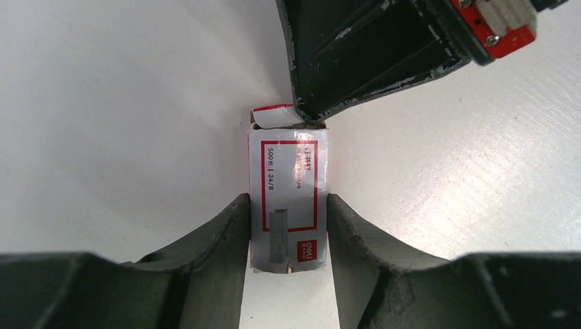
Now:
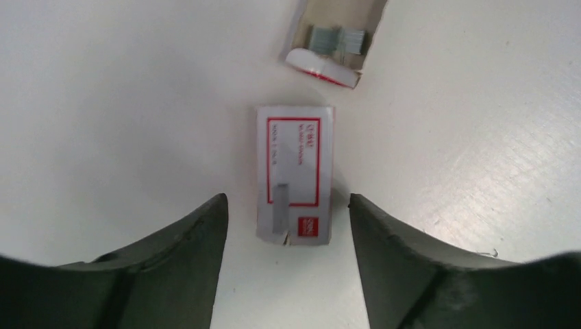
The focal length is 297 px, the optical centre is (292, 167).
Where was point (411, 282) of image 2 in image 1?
on the gripper
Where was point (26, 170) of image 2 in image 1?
out of view
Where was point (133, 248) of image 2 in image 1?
on the gripper
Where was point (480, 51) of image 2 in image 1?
[437, 107]
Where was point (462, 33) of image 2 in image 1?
[419, 90]
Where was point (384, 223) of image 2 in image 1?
on the gripper
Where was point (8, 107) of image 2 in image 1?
out of view
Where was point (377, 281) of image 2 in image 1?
on the gripper
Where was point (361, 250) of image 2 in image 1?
on the gripper
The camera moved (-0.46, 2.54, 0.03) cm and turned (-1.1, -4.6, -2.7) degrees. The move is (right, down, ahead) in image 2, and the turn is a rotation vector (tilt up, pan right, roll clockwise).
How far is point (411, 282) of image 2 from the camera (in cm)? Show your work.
In image 1: it moves with the camera, so can't triangulate
Depth ≈ 7.4 cm
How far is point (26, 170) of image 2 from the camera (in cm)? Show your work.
In image 1: out of view, so can't triangulate
Depth ≈ 19.1 cm
